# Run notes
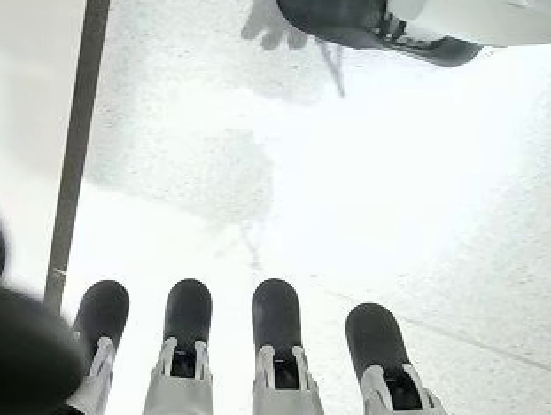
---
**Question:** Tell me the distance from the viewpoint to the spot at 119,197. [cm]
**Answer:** 51.3 cm

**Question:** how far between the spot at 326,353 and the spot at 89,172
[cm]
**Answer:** 30.2 cm

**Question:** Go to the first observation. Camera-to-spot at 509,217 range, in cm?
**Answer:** 51.2 cm

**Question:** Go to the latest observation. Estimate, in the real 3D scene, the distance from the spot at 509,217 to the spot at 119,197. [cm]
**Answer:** 35.8 cm

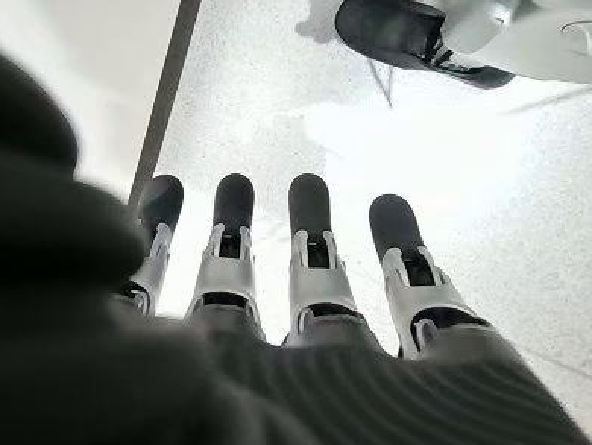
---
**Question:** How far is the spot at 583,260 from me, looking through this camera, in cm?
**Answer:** 48.3 cm

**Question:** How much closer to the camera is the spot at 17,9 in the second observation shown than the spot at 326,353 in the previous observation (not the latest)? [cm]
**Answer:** 29.7 cm

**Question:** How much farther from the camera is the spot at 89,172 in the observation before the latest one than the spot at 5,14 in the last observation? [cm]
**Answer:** 27.8 cm

